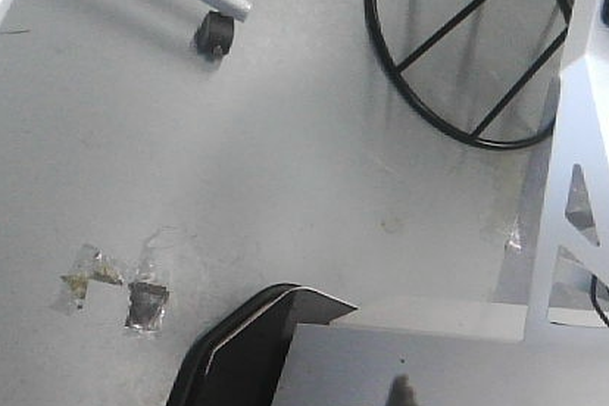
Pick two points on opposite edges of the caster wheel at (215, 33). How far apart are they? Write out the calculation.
Real size ~ 6.7 cm
Endpoints: (205, 55), (224, 16)
Size in pixels = sqrt((224 - 205)**2 + (55 - 16)**2) = 43 px
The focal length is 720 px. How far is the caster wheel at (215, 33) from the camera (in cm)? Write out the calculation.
Distance from the camera = focal length * real size / size in pixels = 720 * 6.7 / 43 = 112.2 cm
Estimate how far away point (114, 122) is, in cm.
104.4
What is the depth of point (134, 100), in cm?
106.5
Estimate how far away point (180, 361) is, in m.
1.01
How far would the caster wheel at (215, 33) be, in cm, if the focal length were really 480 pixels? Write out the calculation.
Distance from the camera = focal length * real size / size in pixels = 480 * 6.7 / 43 = 74.8 cm
